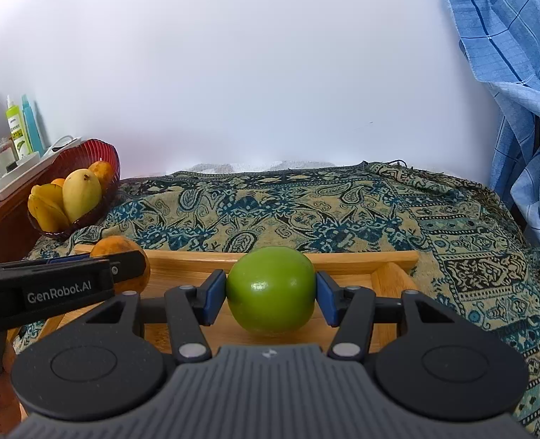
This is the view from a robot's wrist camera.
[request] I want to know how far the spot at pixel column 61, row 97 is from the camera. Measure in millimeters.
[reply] Depth: 491 mm.
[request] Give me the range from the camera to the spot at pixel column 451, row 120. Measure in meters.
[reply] It's 0.42 m away.
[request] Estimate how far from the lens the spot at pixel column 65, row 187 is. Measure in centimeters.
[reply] It's 33 cm away.
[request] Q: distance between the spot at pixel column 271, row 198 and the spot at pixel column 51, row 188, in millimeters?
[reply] About 356 mm.
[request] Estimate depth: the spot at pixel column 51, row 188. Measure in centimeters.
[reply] Maybe 31 cm.
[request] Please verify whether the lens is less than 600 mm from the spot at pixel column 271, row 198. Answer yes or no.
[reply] Yes
